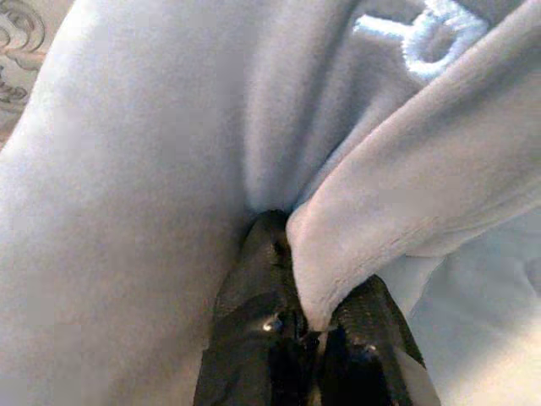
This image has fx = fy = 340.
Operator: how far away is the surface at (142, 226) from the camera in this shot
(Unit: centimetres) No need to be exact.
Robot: 7 cm
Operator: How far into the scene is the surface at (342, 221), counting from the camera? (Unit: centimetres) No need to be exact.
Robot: 6 cm
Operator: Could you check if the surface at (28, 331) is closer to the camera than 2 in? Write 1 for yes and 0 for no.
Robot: 0
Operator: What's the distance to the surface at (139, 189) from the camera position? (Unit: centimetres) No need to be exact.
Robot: 7 cm
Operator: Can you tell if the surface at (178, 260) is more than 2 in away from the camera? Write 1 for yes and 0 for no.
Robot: 1
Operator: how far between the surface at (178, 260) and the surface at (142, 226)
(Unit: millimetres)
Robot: 12 mm
